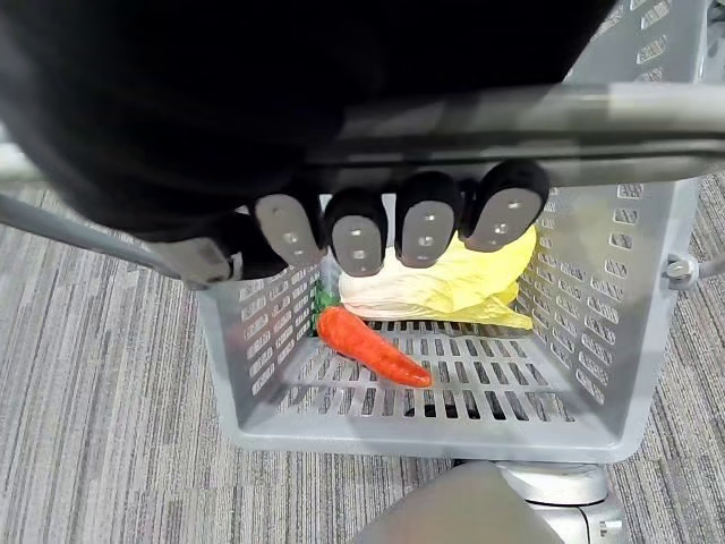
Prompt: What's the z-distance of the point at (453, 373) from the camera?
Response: The camera's distance to the point at (453, 373) comes out to 11.8 inches.

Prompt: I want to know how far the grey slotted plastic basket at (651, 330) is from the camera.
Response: The grey slotted plastic basket at (651, 330) has a depth from the camera of 7.8 inches.

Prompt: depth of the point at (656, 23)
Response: From the viewpoint of this photo, the point at (656, 23) is 7.5 inches away.

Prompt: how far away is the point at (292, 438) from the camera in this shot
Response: The point at (292, 438) has a depth from the camera of 9.5 inches.

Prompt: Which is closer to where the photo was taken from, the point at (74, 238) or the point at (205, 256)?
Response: Looking at the point at (74, 238) and the point at (205, 256), what sits nearer the lens is the point at (205, 256).

